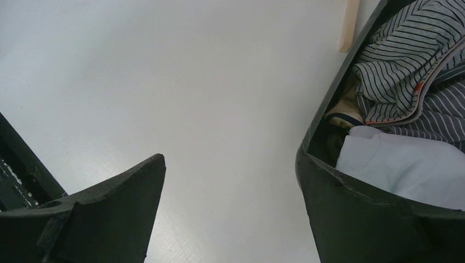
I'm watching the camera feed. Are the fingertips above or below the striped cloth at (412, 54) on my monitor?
Below

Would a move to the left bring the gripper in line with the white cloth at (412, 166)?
No

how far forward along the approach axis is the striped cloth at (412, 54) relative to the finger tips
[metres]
~0.162 metres

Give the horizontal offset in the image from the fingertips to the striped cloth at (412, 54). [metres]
0.212 metres right

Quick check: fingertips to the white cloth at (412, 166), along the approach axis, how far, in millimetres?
~39 millimetres

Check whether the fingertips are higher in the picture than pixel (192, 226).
Yes

